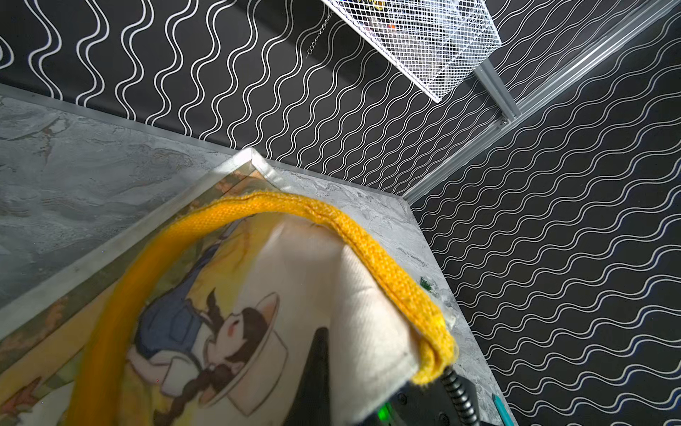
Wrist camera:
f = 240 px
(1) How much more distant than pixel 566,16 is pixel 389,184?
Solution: 302 mm
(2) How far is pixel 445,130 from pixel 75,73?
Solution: 761 mm
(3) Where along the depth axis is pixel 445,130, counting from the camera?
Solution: 682 mm
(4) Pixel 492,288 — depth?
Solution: 674 mm
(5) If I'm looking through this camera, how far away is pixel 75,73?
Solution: 322 mm
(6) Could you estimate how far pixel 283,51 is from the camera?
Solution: 387 mm
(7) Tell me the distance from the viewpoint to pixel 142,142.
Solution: 356 mm
